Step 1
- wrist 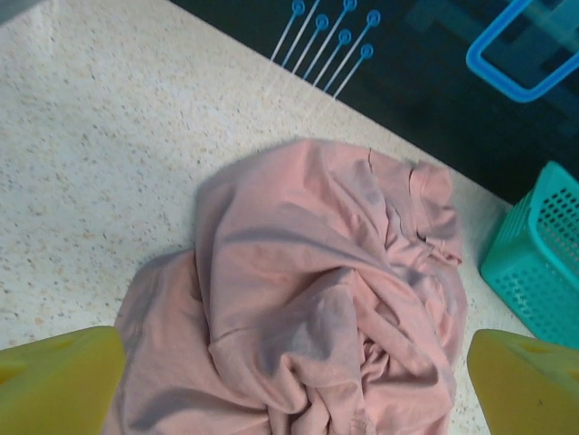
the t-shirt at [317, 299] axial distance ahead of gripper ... 0.148m.
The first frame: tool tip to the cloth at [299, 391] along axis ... 0.089m.
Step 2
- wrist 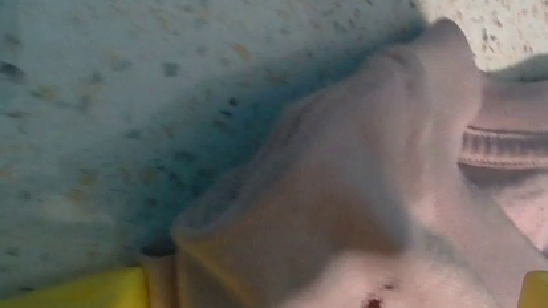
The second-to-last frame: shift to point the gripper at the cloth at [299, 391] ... Right by 0.003m, down by 0.138m.
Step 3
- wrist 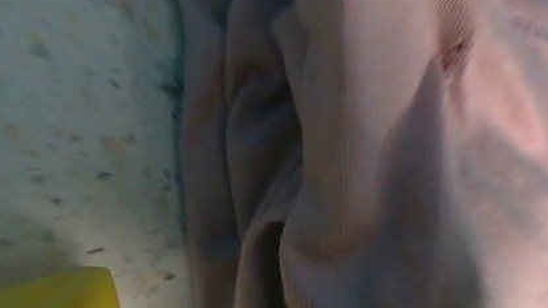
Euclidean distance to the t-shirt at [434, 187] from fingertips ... 0.027m.
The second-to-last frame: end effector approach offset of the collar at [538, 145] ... 0.058m.
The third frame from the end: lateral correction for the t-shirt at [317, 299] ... Right.
